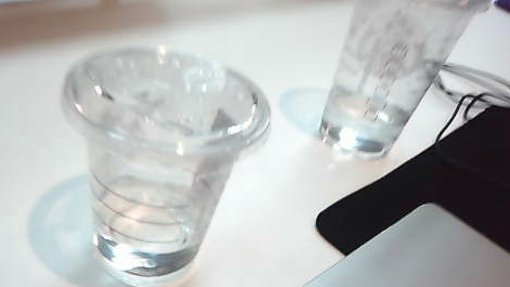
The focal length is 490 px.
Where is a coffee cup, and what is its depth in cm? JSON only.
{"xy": [161, 162], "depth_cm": 20.7}
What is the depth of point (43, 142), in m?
0.355
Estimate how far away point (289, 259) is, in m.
0.310
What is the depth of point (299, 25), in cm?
66.4
